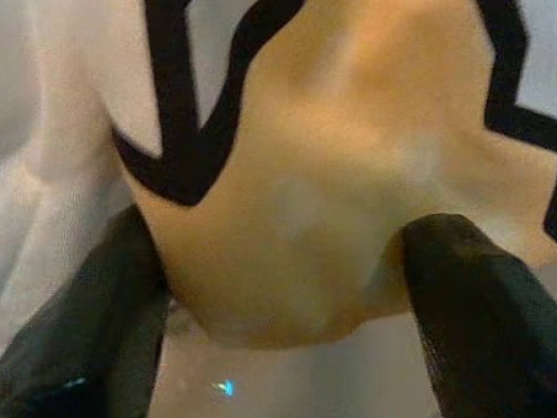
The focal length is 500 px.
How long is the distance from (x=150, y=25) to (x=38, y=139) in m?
0.031

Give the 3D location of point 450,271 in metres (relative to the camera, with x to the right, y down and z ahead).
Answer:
(0.028, 0.010, 0.084)

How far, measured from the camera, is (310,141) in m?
0.081

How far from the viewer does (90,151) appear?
8.2 centimetres

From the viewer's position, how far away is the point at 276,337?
94 millimetres

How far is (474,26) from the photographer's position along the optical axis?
0.278 ft

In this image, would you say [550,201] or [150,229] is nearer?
[150,229]

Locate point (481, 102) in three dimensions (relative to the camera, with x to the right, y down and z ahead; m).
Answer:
(0.036, -0.019, 0.092)

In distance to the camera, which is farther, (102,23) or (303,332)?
(303,332)

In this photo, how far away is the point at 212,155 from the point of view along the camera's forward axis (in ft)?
0.243

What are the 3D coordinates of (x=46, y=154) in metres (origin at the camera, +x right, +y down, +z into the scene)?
(-0.039, -0.009, 0.083)

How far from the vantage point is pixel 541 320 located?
68mm

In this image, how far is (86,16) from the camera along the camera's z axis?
68 mm

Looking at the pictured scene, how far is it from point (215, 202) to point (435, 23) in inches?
1.84

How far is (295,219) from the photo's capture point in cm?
8.4

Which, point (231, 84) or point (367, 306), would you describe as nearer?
point (231, 84)

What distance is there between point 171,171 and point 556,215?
0.263 feet

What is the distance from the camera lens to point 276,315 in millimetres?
91

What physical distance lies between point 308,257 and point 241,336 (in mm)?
19

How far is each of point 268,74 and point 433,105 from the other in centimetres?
3.3

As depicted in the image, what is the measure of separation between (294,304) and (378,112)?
0.120 feet
